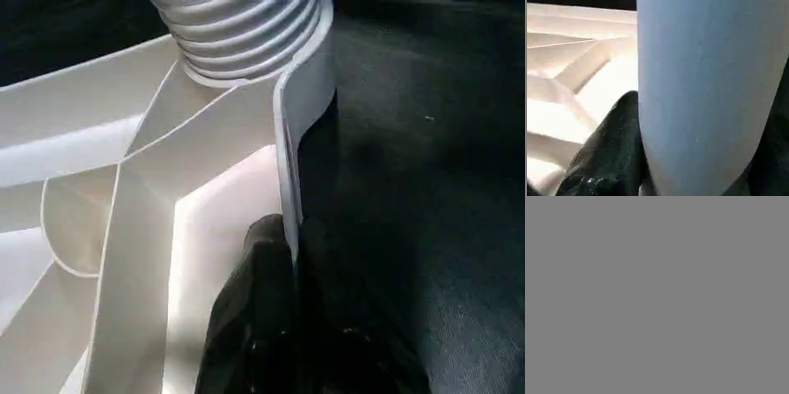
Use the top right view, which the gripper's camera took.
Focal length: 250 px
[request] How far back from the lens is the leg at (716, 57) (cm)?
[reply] 4.9
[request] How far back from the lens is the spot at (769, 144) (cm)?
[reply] 6.7
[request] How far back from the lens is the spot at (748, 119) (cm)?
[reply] 5.9
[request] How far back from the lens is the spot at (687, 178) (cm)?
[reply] 6.8
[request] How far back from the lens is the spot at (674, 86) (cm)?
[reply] 5.5
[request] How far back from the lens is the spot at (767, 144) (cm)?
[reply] 6.7
